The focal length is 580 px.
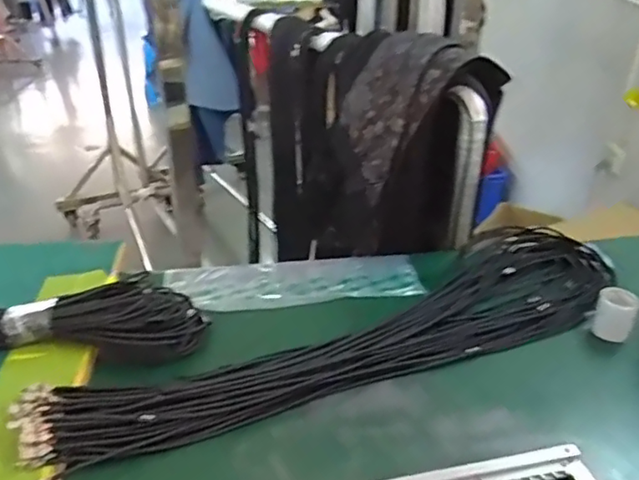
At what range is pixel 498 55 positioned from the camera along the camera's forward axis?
1.91 metres

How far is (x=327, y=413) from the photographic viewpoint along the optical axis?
0.58 meters

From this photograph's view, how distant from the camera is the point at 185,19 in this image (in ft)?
4.45

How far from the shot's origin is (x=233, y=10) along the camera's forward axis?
1.25 meters

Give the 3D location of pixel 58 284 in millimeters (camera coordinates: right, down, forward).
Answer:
(-333, 57, 747)

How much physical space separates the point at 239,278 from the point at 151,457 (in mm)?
294

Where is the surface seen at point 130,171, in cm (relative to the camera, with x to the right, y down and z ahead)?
(-71.5, -26.1, 221.2)

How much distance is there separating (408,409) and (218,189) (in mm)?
1725

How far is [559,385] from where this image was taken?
625mm

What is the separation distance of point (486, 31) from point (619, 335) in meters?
1.50

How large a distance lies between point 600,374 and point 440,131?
363 mm

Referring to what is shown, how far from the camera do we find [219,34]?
140.5 cm

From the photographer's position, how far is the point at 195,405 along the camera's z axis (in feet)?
1.86

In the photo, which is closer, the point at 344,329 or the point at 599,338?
the point at 599,338

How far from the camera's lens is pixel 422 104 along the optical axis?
0.74 metres

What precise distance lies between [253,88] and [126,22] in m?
0.97

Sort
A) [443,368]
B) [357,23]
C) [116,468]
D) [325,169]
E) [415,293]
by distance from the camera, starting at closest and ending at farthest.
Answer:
[116,468], [443,368], [415,293], [325,169], [357,23]

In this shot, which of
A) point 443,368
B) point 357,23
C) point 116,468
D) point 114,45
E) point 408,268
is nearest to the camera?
point 116,468

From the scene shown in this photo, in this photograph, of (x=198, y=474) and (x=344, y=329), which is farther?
(x=344, y=329)

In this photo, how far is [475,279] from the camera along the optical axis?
758 mm

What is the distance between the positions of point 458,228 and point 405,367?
28.2 centimetres

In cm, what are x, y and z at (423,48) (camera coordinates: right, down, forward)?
(13.3, -24.6, 74.2)

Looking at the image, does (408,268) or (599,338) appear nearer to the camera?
(599,338)
